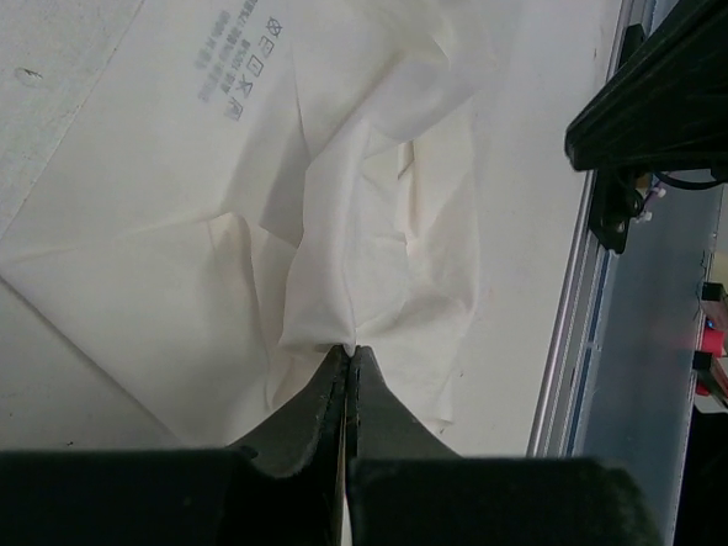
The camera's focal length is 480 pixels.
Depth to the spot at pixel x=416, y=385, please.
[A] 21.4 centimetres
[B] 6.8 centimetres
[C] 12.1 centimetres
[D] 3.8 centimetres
A
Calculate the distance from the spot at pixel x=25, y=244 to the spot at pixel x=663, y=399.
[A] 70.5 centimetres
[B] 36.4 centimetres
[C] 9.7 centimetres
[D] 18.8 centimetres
A
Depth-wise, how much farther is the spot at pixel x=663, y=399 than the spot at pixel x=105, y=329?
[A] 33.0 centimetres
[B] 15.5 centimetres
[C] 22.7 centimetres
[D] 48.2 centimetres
D
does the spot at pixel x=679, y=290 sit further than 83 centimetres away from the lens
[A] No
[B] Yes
A
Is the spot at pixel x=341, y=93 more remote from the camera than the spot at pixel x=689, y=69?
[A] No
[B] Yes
B
